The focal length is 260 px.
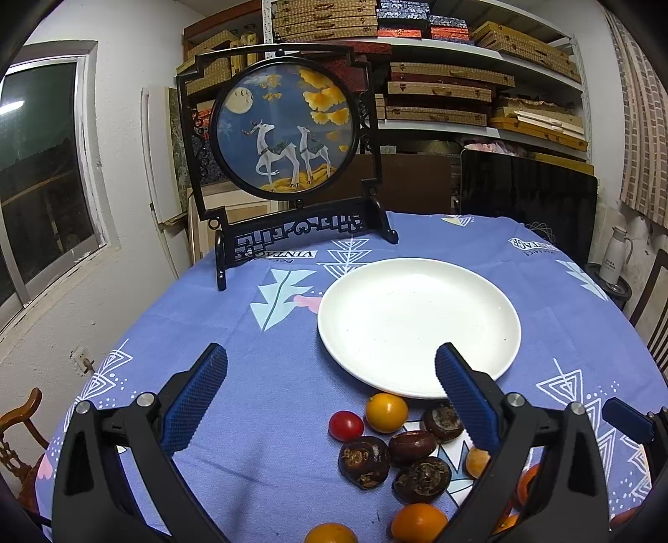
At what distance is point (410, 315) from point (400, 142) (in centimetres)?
112.9

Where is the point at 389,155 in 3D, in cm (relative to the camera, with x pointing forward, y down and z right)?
(112.5, -57.5, 28.7)

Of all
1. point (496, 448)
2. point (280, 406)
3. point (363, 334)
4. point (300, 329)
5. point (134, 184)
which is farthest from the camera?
point (134, 184)

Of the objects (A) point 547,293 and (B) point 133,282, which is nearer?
(A) point 547,293

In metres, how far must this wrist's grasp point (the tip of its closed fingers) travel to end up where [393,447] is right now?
0.114

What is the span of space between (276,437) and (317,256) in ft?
1.228

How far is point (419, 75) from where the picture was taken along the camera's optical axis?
94.5 cm

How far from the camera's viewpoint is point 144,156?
1.004m

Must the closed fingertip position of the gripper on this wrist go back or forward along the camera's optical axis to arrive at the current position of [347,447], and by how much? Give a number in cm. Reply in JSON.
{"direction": "forward", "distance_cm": 3.8}

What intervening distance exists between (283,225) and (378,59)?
1.075 metres

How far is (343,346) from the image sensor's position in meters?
0.278

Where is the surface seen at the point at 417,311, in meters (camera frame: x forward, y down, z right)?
(0.333, 0.050, 0.119)

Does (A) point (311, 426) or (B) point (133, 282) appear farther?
(B) point (133, 282)

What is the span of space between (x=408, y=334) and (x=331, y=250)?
0.291m

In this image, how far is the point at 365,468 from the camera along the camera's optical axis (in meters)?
0.149

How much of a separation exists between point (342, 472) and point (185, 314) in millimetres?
344

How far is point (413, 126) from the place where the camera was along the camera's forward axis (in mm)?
1049

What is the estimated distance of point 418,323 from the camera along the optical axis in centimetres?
31.4

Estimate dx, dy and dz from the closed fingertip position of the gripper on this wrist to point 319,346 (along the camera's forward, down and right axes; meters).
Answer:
(0.172, 0.053, -0.013)

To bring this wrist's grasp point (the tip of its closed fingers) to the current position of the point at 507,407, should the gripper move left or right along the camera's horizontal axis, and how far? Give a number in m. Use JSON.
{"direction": "right", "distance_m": 0.057}

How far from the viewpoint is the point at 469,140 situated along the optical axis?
1.064m

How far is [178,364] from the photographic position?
0.917ft

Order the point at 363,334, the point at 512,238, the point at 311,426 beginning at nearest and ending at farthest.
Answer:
the point at 311,426, the point at 363,334, the point at 512,238

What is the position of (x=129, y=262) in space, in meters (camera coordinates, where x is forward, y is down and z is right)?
(1.010, -0.059, -1.018)

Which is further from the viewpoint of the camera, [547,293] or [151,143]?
[151,143]

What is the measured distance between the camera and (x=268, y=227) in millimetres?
509

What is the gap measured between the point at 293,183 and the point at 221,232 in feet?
0.567
